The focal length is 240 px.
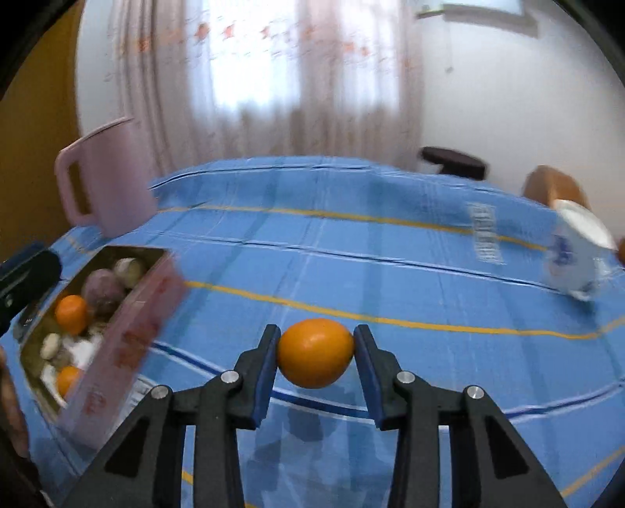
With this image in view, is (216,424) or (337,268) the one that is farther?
(337,268)

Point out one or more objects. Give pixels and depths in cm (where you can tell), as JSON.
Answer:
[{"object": "orange", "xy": [71, 314]}, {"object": "blue striped tablecloth", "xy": [352, 251], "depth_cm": 25.8}, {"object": "box", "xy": [129, 332], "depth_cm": 14.2}, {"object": "pink pitcher", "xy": [113, 176]}, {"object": "clear glass", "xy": [484, 235]}, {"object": "purplish round fruit", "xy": [104, 291]}]

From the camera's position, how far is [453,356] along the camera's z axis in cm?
15.1

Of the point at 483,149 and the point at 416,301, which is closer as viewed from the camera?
the point at 416,301

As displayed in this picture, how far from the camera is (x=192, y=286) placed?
22.5 cm

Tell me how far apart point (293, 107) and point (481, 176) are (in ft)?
4.824

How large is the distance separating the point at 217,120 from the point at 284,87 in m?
0.437

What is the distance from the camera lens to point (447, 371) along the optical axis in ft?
0.466

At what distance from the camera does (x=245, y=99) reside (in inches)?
37.40

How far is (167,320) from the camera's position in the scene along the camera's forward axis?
18.9 cm

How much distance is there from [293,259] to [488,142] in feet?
7.800

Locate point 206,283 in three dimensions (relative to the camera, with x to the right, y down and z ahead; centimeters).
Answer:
(-11.0, 1.5, 22.7)

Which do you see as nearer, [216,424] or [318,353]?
[216,424]

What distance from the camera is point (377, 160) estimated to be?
1.801 meters

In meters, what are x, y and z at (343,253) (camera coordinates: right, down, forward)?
(0.030, -0.017, 0.256)

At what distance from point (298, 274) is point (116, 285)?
199 millimetres

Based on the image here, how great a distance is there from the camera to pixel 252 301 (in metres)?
0.207

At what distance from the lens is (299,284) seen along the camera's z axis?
0.222 metres
